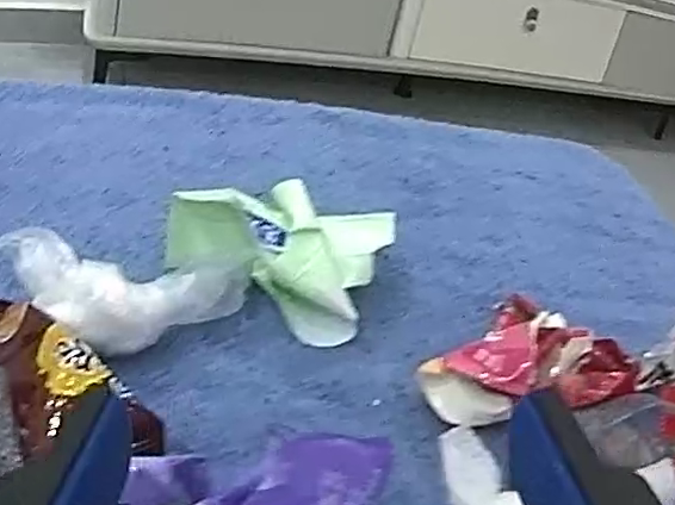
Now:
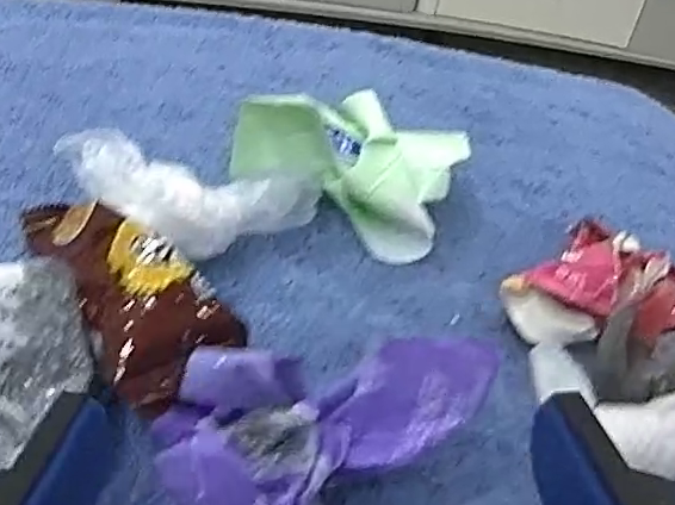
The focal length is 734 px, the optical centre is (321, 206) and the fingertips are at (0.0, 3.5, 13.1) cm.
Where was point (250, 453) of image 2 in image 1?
out of view
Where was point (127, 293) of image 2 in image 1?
[50, 396]
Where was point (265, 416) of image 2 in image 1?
out of view
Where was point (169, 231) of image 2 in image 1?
[98, 329]
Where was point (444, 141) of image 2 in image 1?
[371, 223]
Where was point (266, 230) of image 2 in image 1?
[194, 320]
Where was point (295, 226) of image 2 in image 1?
[223, 315]
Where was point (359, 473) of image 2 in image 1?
out of view
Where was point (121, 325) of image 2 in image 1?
[45, 425]
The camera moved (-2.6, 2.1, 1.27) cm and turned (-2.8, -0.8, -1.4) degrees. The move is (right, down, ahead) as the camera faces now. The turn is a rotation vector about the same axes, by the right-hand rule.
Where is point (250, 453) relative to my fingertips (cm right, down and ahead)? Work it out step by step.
In image 1: out of view, so can't triangulate
Estimated depth ≈ 15.7 cm
Right of the camera ≈ -1.6 cm
Down from the camera ≈ 5.5 cm
From the fingertips = (right, down, depth) - fingertips = (-1.6, 5.5, 15.7) - (0.0, 3.5, 13.1) = (-1.6, 2.0, 2.6) cm
Would the fingertips close on that exact spot? no
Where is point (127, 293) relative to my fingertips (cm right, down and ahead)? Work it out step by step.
In image 1: (50, 396)
Lens distortion: too large to triangulate
Estimated depth ≈ 19.5 cm
Right of the camera ≈ -5.3 cm
Down from the camera ≈ 2.4 cm
From the fingertips = (right, down, depth) - fingertips = (-5.3, 2.4, 19.5) - (0.0, 3.5, 13.1) = (-5.3, -1.1, 6.4) cm
Would the fingertips close on that exact spot? no
